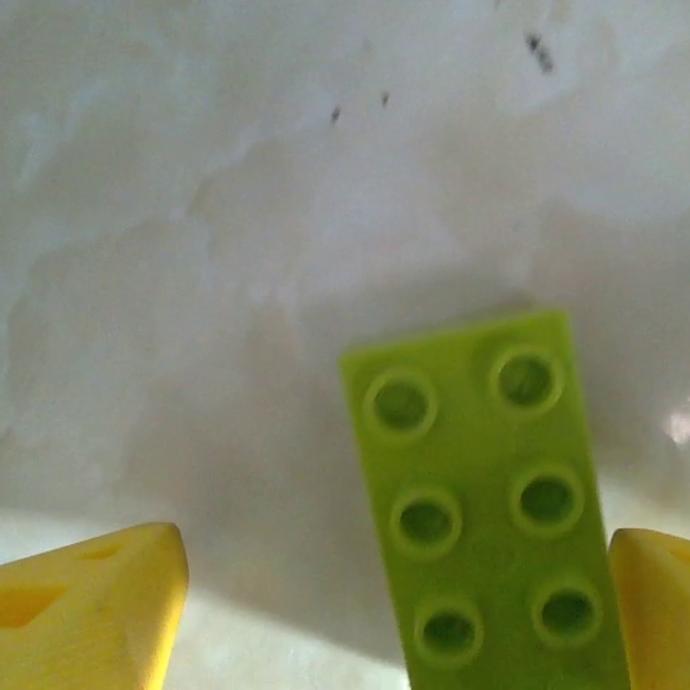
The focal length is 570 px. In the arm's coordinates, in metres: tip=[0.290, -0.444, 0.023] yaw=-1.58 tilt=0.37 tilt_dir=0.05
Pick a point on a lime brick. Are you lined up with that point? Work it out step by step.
Lime brick: pixel (479, 504)
Spot straight below the gripper: (395, 555)
Error right in the picture ≈ 0.011 m
Error up in the picture ≈ 0.015 m
Picture right, in the arm's axes = (cos(yaw), sin(yaw)) = (cos(-1.58), sin(-1.58)) = (-0.009, -1.000)
Picture up, in the arm's axes = (-sin(yaw), cos(yaw)) = (1.000, -0.009)
Move = error right · picture right + error up · picture up = 0.011 · (-0.009, -1.000) + 0.015 · (1.000, -0.009) = (0.015, -0.011) m
Target = tip + move = (0.290, -0.444) + (0.015, -0.011) = (0.305, -0.455) m
Length of the move = √(0.015² + (-0.011)²) = 0.019 m
Lined up (within 0.02 m)? 0.019 < 0.02, so yes
